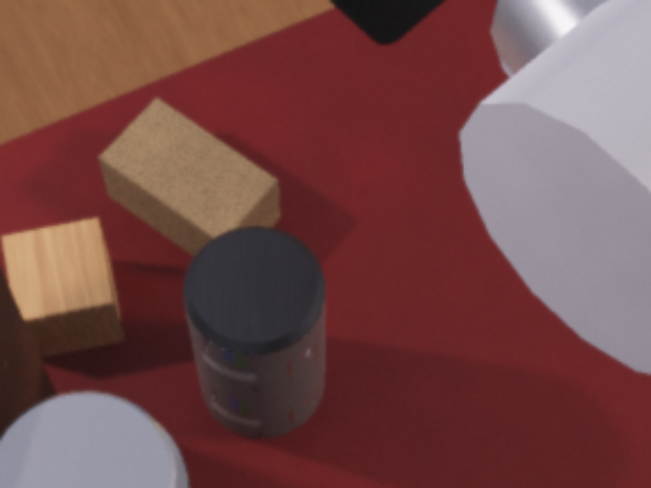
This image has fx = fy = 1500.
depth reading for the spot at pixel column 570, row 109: 40 cm
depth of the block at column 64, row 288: 77 cm
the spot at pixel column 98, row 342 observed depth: 81 cm
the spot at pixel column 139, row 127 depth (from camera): 83 cm
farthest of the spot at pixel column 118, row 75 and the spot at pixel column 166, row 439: The spot at pixel column 118, row 75
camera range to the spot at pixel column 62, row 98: 190 cm
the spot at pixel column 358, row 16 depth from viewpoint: 55 cm
